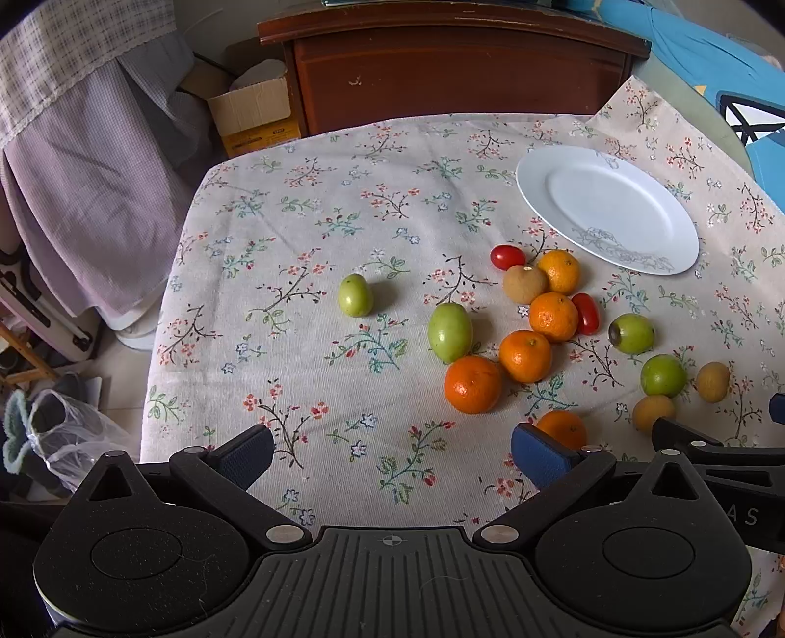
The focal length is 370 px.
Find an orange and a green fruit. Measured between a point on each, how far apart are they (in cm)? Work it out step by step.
Orange: at (524, 351), depth ≈ 19.9 cm
Green fruit: at (451, 333), depth ≈ 21.1 cm
Gap in the image plane ≈ 4.2 cm
Depth gap = 21.1 - 19.9 = 1.2 cm
Straight-line distance = √(gap in the image plane² + depth gap²) = √(4.2² + 1.2²) = 4.4 cm
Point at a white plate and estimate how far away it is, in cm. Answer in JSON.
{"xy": [612, 209], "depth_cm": 30.2}
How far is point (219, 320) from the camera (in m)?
0.251
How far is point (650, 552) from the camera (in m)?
0.046
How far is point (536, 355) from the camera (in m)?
0.198
